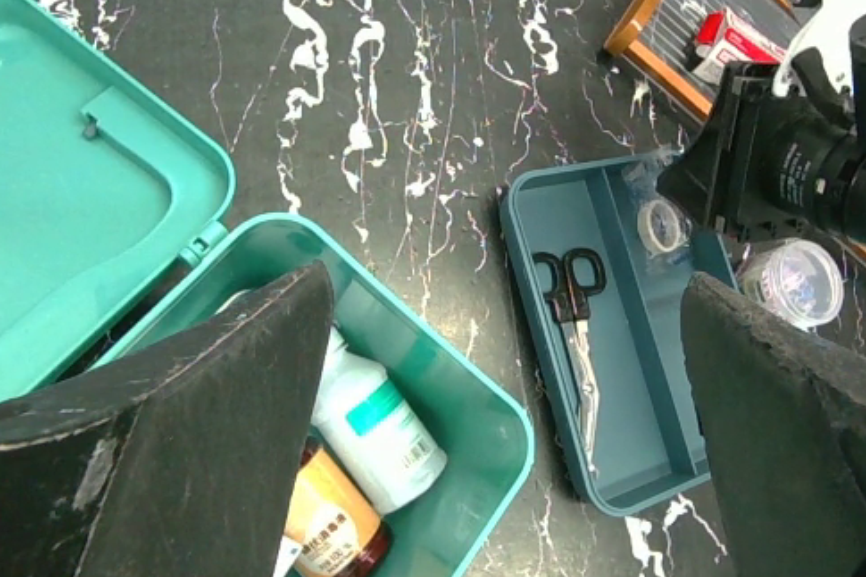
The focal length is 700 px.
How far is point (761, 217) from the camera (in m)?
0.384
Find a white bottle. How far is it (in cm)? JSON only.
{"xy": [363, 415], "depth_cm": 34.5}
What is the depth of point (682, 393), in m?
0.477
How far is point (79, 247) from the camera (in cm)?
28.0
